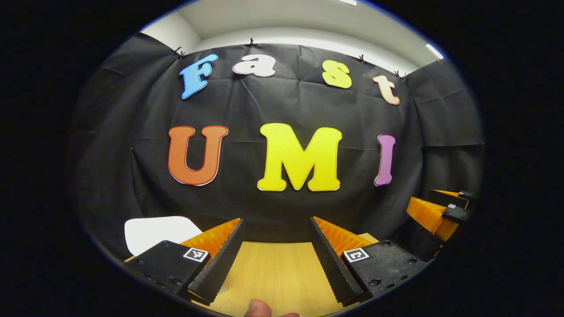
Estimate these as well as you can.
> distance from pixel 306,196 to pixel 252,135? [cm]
34.2 centimeters.
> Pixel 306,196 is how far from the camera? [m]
0.533 meters.
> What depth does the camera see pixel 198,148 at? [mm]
513 millimeters.
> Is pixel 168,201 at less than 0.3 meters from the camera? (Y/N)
N.
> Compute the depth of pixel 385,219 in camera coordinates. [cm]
58.1 centimeters.
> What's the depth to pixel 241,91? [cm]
55.0 centimeters.
